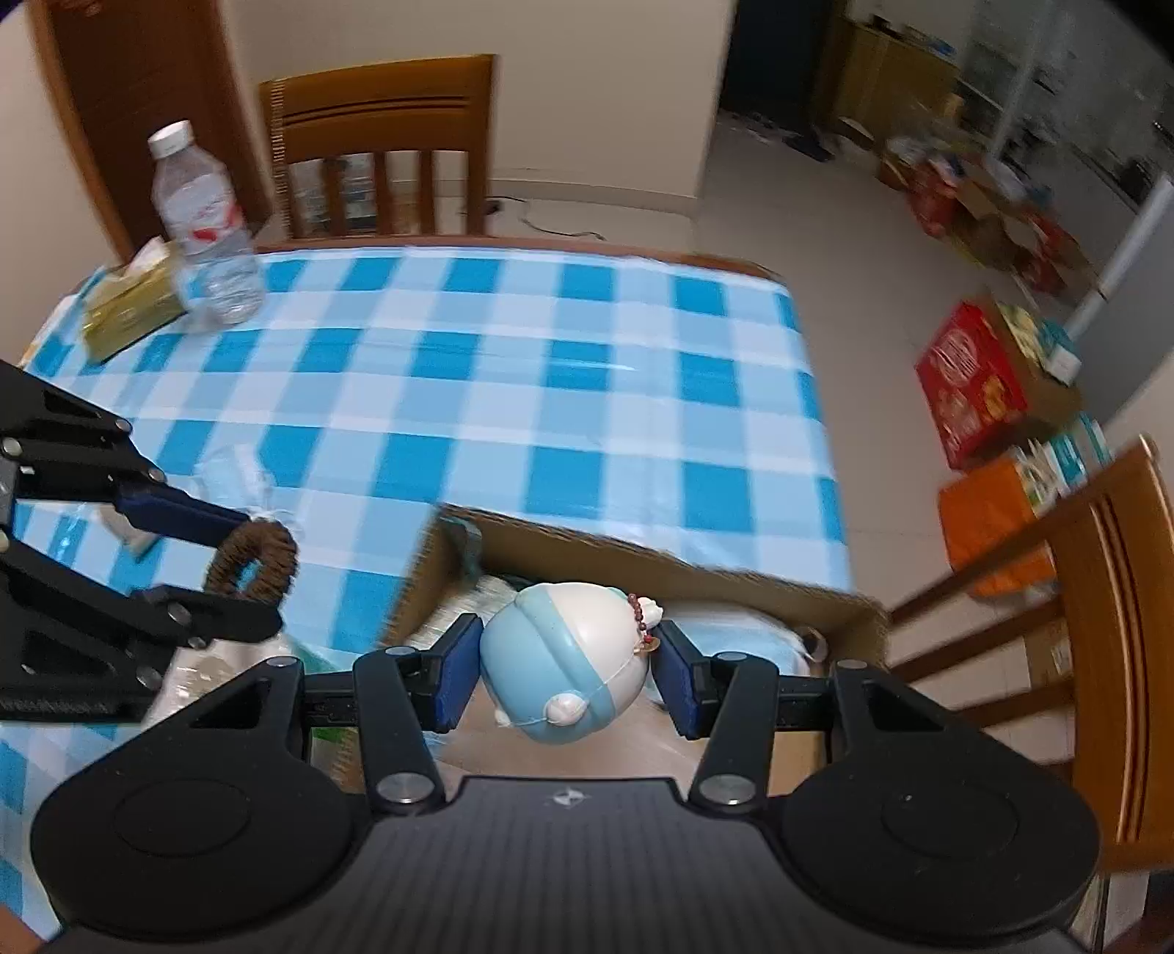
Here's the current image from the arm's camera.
[INFO] estimated width of the toy at (564, 654): 43 millimeters
[INFO] the cardboard box at (642, 743) vs the toy at (564, 654) nearer: the toy
